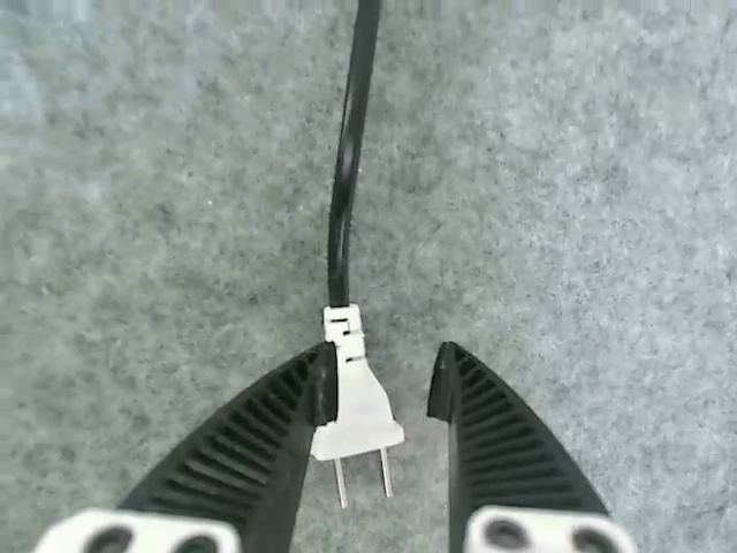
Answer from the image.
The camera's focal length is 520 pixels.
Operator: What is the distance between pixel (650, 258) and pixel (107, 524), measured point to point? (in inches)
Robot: ~6.9 inches
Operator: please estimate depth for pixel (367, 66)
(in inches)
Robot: ~5.5 inches
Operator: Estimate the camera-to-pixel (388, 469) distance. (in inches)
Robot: ~6.0 inches
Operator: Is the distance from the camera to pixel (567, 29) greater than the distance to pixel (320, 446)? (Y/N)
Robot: Y
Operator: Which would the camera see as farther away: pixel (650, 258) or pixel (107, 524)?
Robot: pixel (650, 258)
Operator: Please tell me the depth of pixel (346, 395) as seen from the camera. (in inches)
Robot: ~5.2 inches
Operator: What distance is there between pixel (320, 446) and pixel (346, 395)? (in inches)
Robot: ~0.5 inches
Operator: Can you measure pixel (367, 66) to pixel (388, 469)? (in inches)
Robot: ~4.5 inches
